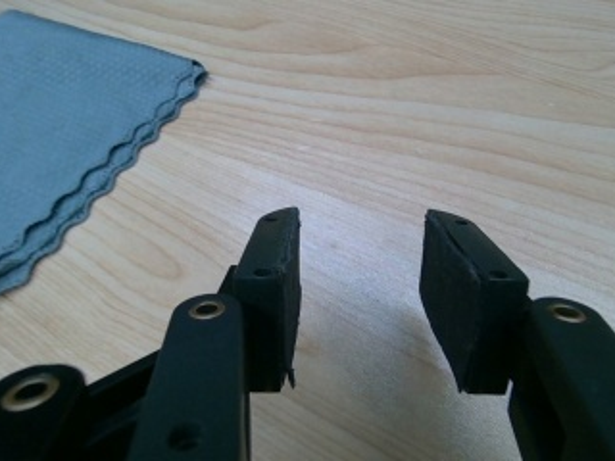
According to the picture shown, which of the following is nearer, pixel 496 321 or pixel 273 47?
pixel 496 321

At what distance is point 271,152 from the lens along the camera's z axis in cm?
15.8

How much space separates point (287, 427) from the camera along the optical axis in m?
0.11

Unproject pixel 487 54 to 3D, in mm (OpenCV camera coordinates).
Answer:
(77, -75, 174)

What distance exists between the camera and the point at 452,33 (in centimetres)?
18.5

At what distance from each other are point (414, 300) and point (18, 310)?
0.404 feet

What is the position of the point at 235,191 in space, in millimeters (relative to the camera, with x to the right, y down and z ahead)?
(-25, -14, 150)

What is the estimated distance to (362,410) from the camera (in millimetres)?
106

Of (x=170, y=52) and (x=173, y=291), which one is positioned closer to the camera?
(x=173, y=291)

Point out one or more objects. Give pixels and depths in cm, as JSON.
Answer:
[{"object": "cloth", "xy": [27, 135], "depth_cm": 17.6}]

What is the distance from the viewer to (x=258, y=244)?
85 millimetres

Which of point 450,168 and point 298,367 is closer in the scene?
point 298,367

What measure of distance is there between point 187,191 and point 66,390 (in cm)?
10.2

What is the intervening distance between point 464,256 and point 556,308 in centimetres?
1.7

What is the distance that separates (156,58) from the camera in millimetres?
184

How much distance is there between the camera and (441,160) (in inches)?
5.76

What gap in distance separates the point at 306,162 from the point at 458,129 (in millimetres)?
58

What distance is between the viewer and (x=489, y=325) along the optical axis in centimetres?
7.0
